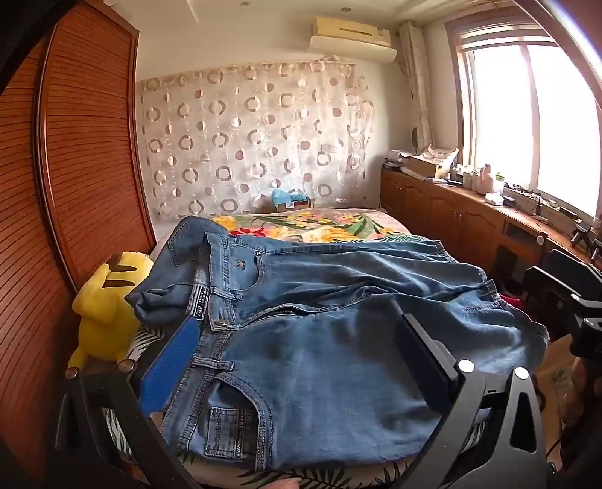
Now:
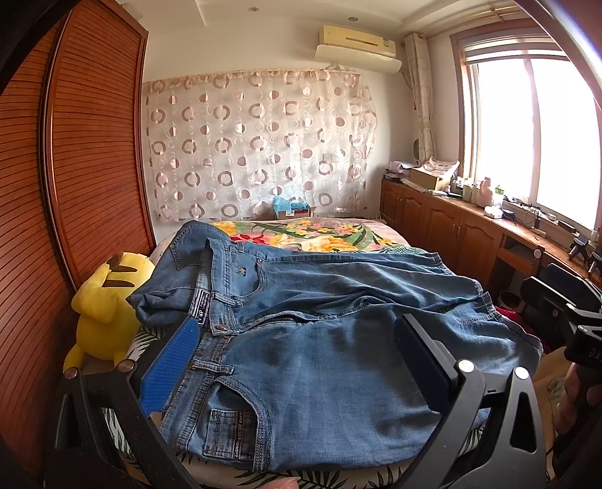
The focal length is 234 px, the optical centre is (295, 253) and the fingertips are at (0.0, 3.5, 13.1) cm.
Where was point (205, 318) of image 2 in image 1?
[205, 314]
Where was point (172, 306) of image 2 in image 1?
[171, 303]
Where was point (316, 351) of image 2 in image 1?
[318, 344]
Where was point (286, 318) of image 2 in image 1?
[286, 311]
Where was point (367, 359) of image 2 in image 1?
[370, 351]
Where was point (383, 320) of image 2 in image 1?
[386, 310]
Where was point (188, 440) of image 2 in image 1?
[189, 439]
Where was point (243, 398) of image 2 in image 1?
[244, 395]
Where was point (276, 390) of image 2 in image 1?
[278, 386]
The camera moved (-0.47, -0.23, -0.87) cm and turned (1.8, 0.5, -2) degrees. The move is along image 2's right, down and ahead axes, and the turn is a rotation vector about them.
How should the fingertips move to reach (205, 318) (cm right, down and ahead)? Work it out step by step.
Same point in image 1: (205, 314)
Lens distortion: small
Without the rotation = (205, 314) rotated by (-1.8, -0.5, 2) degrees = (200, 319)
Shift in x = 200 - 205 = -5 px, too small to triangulate
Depth by eye ~ 31.8 cm
Right of the camera ~ -13.3 cm
Down from the camera ~ 9.7 cm
From the fingertips = (right, down, depth) - fingertips = (-13.3, 9.7, 31.8) - (0.0, 3.5, 13.1) = (-13.3, 6.2, 18.7) cm
Between the fingers? no
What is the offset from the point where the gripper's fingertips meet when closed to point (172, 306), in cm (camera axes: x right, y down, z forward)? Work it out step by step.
Same point in image 1: (171, 303)
Lens distortion: too large to triangulate
Depth by eye ~ 31.2 cm
Right of the camera ~ -18.7 cm
Down from the camera ~ 8.1 cm
From the fingertips = (right, down, depth) - fingertips = (-18.7, 8.1, 31.2) - (0.0, 3.5, 13.1) = (-18.7, 4.6, 18.1) cm
Between the fingers? no
